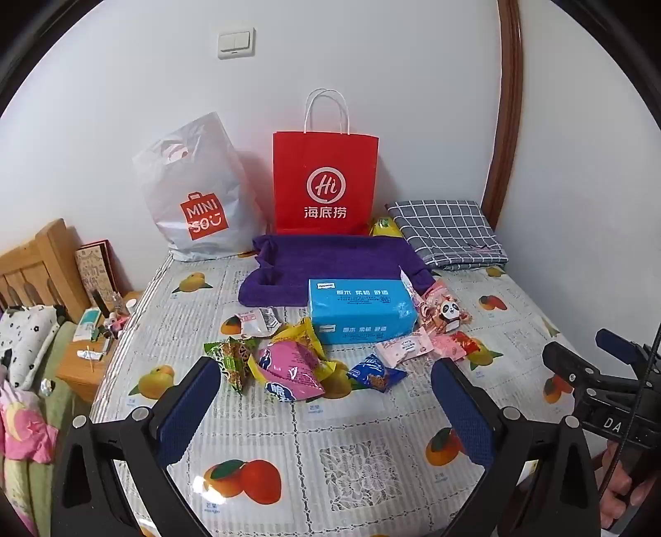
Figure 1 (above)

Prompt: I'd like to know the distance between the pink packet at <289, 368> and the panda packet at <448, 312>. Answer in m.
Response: 0.273 meters

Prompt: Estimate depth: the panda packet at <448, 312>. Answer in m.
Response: 0.381 meters

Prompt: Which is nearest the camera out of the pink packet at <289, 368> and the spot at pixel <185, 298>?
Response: The pink packet at <289, 368>

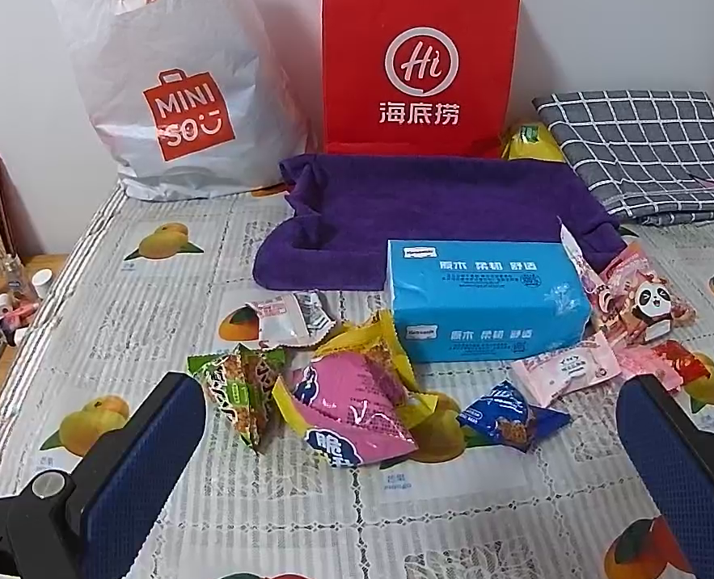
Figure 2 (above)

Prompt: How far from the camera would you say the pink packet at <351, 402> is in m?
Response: 0.284 meters

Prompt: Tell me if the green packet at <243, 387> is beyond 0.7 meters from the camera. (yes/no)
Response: No

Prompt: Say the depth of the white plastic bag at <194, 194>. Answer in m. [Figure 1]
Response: 0.442 meters

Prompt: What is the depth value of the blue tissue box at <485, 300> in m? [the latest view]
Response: 0.354 meters

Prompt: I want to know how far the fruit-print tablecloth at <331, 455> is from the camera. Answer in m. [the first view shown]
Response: 0.232 meters

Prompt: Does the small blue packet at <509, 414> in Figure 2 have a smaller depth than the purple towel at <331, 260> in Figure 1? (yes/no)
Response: Yes

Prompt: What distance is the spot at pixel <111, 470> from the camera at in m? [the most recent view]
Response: 0.076 meters

